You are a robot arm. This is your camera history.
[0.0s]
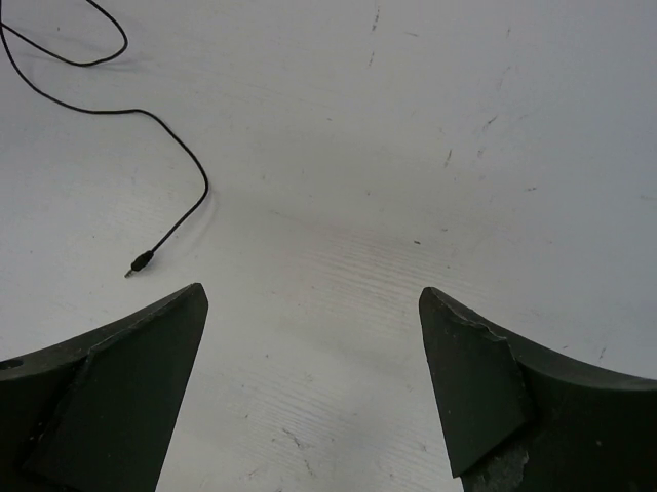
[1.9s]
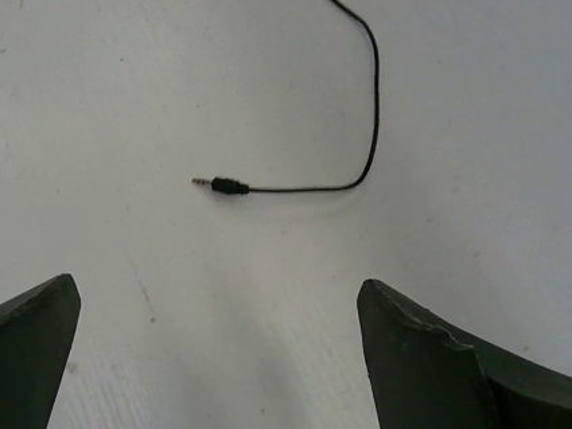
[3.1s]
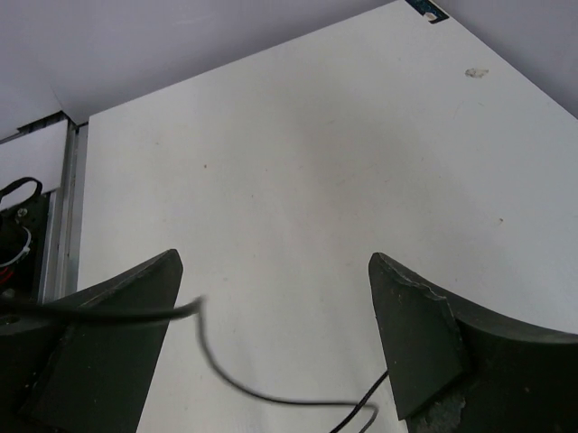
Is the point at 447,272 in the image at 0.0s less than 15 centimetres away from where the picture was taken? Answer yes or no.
no

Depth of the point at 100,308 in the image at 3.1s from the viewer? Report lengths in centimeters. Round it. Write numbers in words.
nine centimetres

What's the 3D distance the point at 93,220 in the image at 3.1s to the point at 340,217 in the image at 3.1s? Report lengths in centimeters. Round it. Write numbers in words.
thirty-seven centimetres

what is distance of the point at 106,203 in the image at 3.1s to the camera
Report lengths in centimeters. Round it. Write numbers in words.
fifty-five centimetres

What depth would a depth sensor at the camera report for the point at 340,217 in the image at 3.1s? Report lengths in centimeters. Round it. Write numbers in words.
forty-five centimetres

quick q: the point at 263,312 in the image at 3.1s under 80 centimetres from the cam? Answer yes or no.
yes

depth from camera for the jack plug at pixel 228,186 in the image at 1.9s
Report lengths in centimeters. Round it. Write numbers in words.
twenty-nine centimetres

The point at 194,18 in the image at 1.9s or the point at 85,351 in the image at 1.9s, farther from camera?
the point at 194,18 in the image at 1.9s

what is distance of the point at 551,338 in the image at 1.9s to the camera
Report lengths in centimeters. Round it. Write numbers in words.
thirty centimetres

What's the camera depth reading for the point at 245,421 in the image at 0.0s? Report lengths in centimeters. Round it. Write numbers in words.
twenty-eight centimetres

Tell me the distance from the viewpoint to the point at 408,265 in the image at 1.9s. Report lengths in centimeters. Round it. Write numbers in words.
thirty centimetres

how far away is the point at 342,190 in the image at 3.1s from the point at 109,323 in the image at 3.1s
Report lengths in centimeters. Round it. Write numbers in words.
forty centimetres

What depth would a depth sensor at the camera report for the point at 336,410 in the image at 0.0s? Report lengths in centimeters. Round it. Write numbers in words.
twenty-seven centimetres

